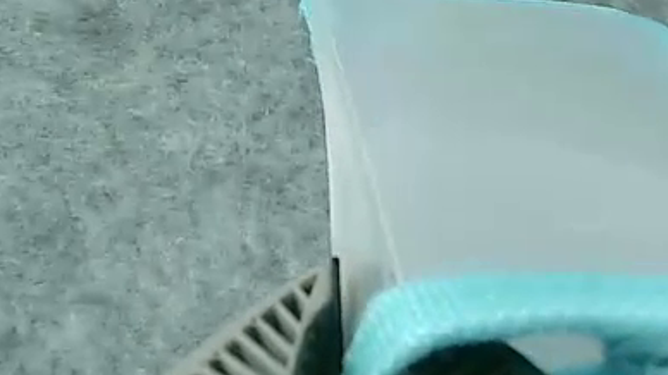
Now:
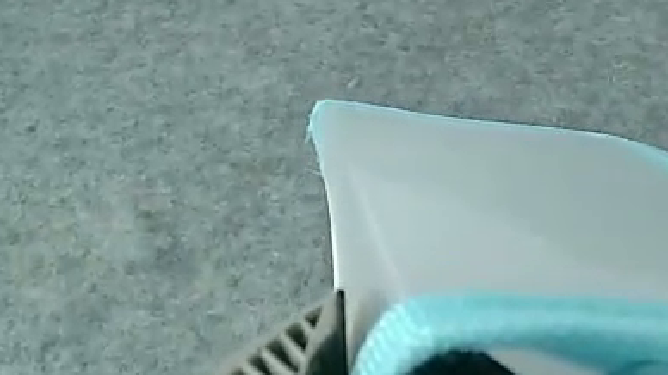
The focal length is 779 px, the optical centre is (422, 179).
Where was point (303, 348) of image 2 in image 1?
on the gripper
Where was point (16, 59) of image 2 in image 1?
out of view
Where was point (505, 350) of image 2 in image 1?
moved
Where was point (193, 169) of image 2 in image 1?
out of view
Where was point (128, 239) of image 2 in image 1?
out of view
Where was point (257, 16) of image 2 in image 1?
out of view
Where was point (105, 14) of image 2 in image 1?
out of view
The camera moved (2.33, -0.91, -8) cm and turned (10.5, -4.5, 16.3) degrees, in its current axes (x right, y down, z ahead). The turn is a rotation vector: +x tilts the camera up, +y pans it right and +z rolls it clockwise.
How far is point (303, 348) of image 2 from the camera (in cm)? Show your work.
Match in image 1: it moves with the camera, so can't triangulate
Depth by eye: about 10.5 cm
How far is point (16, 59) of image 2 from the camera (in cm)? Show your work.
Match in image 1: out of view, so can't triangulate
Depth by eye: about 38.8 cm
